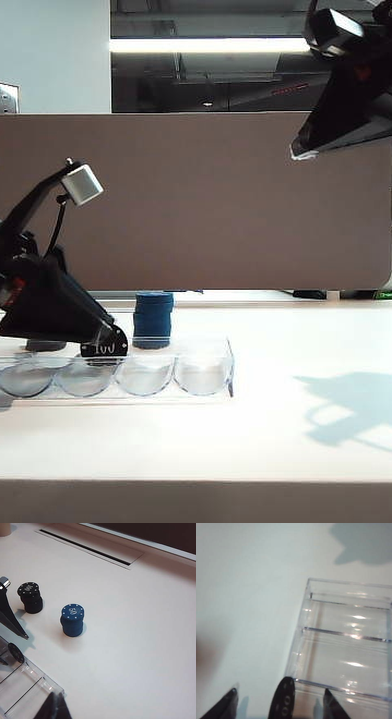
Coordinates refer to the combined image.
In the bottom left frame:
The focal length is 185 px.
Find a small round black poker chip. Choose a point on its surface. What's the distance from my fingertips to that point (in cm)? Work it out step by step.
Where the fingertips would meet: at (56, 692), depth ≈ 9.6 cm
Small round black poker chip: at (16, 653), depth ≈ 29.4 cm
Forward = object depth − fingertip depth = 29.4 − 9.6 = 19.8 cm
Right of the fingertips ≈ -8.1 cm
Down from the fingertips ≈ 1.4 cm
Straight-line distance = √(forward² + right² + down²) = √(19.8² + (-8.1)² + 1.4²) = 21.4 cm
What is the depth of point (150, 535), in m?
0.559
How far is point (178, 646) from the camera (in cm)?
32.8
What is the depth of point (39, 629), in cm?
36.1
